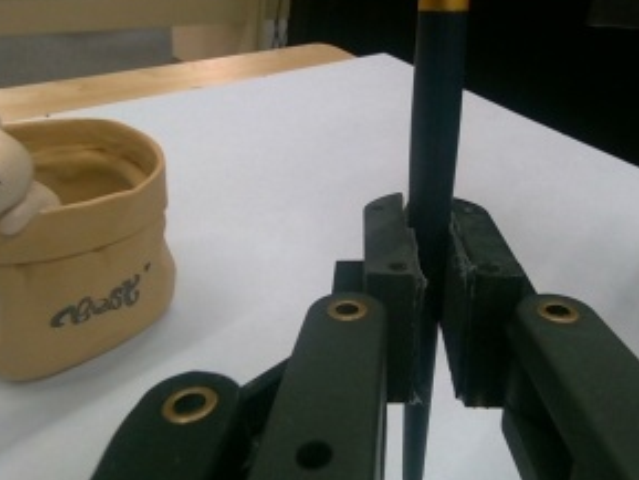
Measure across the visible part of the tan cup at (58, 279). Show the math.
Physical span ≈ 9.8 cm
Endpoints: (33, 123), (72, 366)
Span in pixels = sqrt((72 - 33)^2 + (366 - 123)^2) = 246 px
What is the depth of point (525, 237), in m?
0.338
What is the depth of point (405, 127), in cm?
44.4
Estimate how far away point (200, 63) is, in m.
0.524
